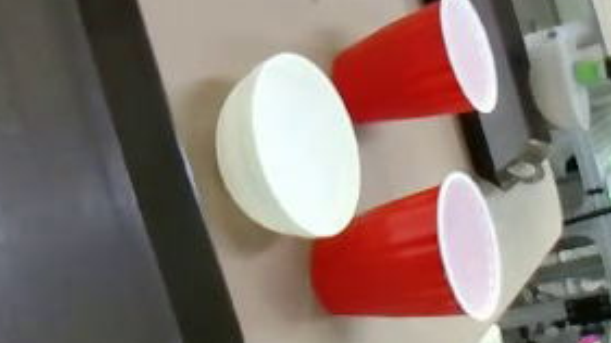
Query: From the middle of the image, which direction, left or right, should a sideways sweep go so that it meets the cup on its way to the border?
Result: Right
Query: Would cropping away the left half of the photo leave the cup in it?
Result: Yes
